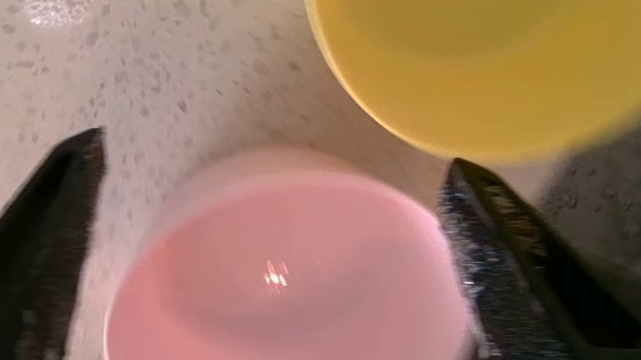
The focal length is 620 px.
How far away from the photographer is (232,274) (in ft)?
0.768

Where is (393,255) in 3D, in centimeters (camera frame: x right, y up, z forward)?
(2.6, -2.8, 23.6)

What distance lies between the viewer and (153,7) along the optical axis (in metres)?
0.188

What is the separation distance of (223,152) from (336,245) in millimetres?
56

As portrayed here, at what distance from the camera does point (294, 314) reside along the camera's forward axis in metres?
0.249

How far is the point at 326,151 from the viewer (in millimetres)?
225

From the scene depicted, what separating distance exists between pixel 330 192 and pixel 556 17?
93 mm

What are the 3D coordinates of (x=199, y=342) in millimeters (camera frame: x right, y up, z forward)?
(-48, -64, 237)

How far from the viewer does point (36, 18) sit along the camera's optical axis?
178mm

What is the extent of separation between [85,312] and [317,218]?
0.097 meters

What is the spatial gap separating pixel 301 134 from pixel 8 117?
0.326ft

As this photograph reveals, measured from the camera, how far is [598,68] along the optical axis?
22.1 cm

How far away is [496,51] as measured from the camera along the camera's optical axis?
0.218 metres

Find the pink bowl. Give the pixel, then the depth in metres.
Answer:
(285, 314), 0.248 metres

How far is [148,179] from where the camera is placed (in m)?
0.210
